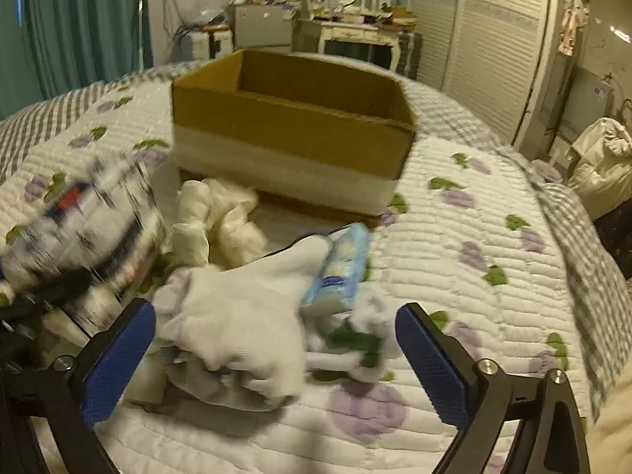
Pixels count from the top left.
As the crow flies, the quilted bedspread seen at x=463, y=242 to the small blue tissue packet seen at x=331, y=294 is 181 mm.
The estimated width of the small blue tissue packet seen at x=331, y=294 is 27 mm.
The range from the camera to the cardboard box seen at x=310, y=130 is 223 mm.
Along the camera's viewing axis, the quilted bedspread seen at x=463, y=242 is 257 mm out.
